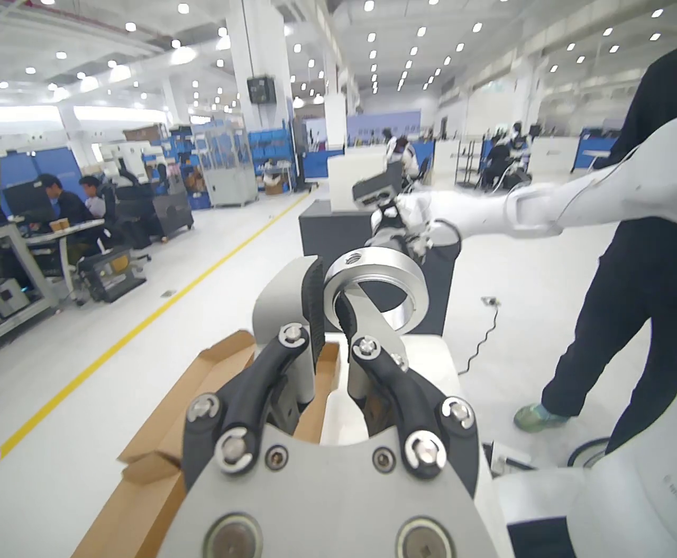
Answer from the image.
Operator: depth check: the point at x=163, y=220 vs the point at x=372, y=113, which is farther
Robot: Of the point at x=163, y=220 and the point at x=372, y=113, the more distant from the viewpoint is the point at x=372, y=113.
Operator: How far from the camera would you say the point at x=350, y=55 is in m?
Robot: Seen from the camera, the point at x=350, y=55 lies at a depth of 6.64 m.
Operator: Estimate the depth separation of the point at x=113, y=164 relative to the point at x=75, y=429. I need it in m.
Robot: The camera's distance to the point at x=113, y=164 is greater than its distance to the point at x=75, y=429 by 2.29 m.
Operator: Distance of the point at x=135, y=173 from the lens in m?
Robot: In this image, the depth of the point at x=135, y=173 is roughly 3.76 m.
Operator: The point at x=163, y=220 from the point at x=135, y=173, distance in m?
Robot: In the real scene, the point at x=163, y=220 and the point at x=135, y=173 are separated by 0.78 m, point to point.
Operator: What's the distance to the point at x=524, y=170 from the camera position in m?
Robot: From the look of it, the point at x=524, y=170 is 4.95 m from the camera.
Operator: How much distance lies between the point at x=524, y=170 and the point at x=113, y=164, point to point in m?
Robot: As the crow flies, the point at x=524, y=170 to the point at x=113, y=164 is 7.32 m.
